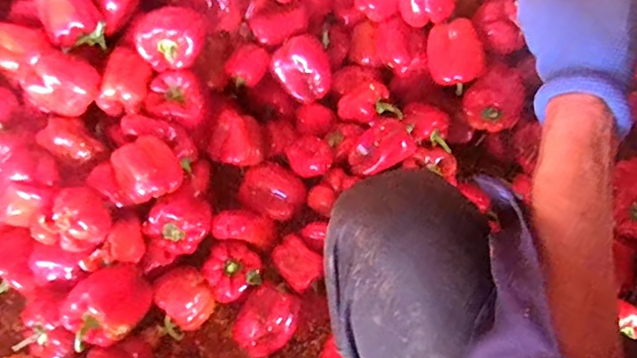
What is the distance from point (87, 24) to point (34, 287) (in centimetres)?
37.2

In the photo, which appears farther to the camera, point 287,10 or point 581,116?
point 287,10

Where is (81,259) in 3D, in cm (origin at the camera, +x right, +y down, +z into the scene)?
(-30.5, 10.5, 69.4)

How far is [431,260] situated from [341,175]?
0.463 meters

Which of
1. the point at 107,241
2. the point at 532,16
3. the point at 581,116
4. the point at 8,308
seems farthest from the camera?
the point at 8,308

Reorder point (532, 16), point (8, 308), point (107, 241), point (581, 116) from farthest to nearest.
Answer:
point (8, 308), point (107, 241), point (532, 16), point (581, 116)

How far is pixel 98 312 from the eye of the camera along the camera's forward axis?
0.651 meters

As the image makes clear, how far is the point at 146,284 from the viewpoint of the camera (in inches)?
27.84

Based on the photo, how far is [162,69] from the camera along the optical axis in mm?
772

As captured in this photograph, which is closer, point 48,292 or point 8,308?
point 48,292

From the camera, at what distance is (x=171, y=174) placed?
2.353 feet

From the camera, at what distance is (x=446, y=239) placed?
0.316 metres

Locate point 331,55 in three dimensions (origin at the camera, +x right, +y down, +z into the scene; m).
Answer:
(0.023, -0.208, 0.865)

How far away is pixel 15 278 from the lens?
0.743 meters

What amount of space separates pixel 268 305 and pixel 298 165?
0.207 meters

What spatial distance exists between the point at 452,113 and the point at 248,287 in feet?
1.377

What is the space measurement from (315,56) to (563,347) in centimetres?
63.5

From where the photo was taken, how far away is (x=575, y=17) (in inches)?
12.31

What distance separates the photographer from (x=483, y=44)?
76.3cm

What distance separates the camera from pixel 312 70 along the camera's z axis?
2.660 ft

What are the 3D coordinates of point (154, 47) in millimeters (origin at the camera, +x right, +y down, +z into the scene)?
(-231, -187, 750)

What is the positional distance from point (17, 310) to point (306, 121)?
20.21 inches

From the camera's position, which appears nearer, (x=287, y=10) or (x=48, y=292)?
(x=48, y=292)
